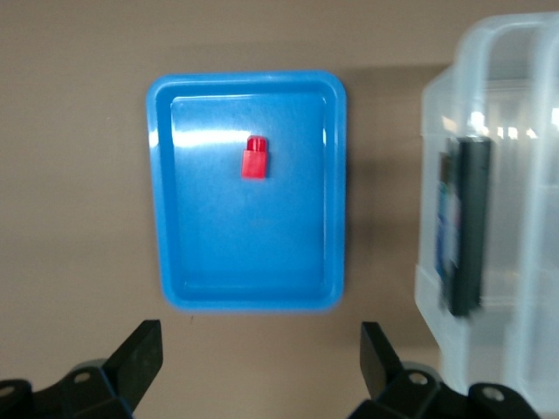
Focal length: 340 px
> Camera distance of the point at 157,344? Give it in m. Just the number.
0.150
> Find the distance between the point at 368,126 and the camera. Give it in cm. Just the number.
47.1
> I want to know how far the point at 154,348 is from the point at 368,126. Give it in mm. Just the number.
411
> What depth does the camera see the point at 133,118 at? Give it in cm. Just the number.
47.6
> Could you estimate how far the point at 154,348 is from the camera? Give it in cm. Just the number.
14.5
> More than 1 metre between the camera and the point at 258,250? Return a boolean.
False
